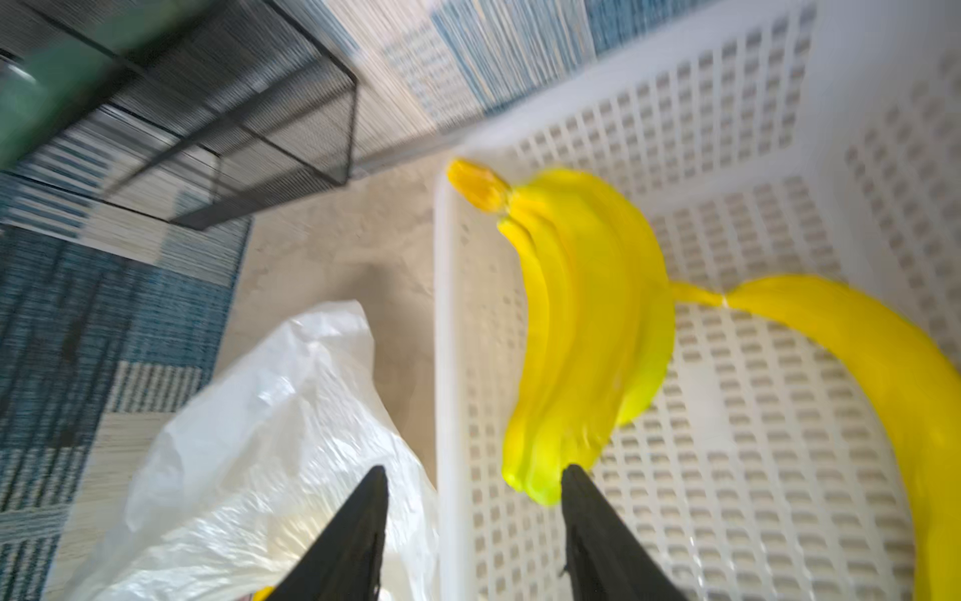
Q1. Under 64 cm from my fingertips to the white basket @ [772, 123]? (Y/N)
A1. Y

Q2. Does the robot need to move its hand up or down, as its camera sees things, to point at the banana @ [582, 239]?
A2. up

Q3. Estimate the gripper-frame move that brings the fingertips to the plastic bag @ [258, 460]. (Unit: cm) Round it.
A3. left: 15 / down: 11 / forward: 10

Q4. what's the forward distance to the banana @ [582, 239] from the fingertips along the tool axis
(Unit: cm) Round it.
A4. 12

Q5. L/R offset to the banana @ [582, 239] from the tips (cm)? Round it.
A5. right: 6

